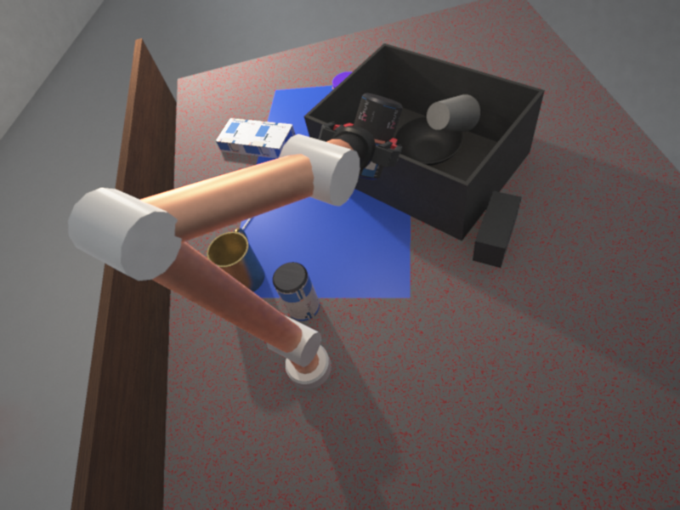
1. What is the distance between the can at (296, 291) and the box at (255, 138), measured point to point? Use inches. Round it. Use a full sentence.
From the can at (296, 291) to the box at (255, 138) it is 21 in.
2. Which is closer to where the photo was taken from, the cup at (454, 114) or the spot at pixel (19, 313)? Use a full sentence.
In the depth comparison of the cup at (454, 114) and the spot at pixel (19, 313), the closer one is the cup at (454, 114).
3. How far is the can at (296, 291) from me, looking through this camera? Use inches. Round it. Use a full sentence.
The can at (296, 291) is at a depth of 32 in.
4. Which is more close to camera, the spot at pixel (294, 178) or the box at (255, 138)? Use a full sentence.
Of the spot at pixel (294, 178) and the box at (255, 138), the camera is closer to the spot at pixel (294, 178).
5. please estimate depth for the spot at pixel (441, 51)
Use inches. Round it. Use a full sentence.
The estimated depth of the spot at pixel (441, 51) from the camera is 53 in.
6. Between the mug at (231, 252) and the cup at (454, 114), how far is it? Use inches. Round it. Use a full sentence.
The distance from the cup at (454, 114) to the mug at (231, 252) is 22 in.
